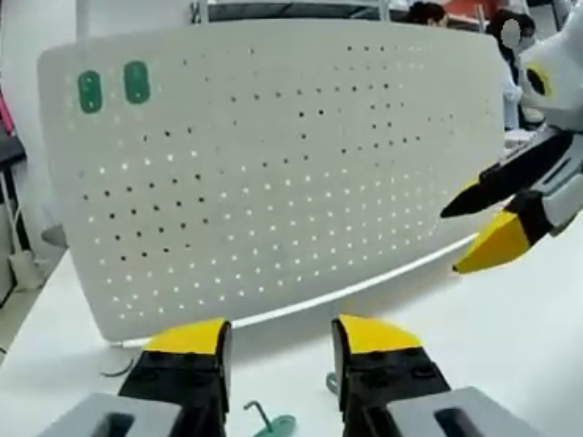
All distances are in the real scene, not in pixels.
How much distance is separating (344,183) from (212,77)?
208mm

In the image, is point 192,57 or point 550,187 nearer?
point 550,187

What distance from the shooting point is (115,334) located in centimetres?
36.6

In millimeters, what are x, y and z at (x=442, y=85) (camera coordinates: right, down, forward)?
(234, -194, 441)

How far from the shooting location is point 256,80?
0.343m

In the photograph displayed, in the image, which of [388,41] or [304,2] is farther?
[304,2]

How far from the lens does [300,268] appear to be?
1.413 ft

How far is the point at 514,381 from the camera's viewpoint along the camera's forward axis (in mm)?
249

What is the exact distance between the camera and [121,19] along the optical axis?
2090mm

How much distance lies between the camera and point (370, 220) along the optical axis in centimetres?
45.1

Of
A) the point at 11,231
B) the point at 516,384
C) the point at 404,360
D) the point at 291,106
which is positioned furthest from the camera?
the point at 11,231

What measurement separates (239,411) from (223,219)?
0.212 meters

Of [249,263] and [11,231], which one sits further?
[11,231]

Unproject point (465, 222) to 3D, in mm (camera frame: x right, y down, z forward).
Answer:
(311, 17, 537)

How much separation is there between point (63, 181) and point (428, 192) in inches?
19.34

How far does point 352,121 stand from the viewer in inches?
15.73

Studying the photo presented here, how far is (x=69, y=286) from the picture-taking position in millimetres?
524

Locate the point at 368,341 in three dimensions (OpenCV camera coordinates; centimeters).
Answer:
(2.3, 3.8, 9.4)

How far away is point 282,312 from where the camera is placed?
446 millimetres

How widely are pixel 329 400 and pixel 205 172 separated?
0.272 meters

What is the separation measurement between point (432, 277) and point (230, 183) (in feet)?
1.084

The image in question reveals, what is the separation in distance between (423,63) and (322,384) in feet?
1.429

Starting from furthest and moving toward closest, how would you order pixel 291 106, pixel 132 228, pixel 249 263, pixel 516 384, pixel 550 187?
pixel 249 263, pixel 291 106, pixel 132 228, pixel 516 384, pixel 550 187
